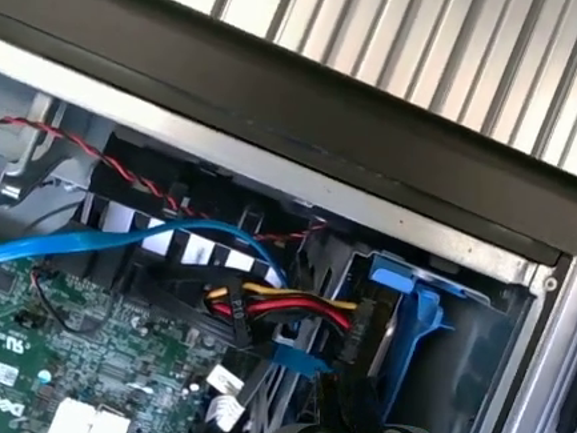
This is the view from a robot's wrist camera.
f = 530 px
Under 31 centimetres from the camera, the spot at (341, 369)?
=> Yes.
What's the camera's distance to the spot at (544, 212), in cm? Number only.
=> 18.8
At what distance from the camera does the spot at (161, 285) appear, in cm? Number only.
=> 19.9
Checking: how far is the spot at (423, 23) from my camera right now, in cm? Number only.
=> 35.4
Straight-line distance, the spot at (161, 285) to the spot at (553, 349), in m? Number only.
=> 0.303
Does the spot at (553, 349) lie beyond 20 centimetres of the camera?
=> Yes.
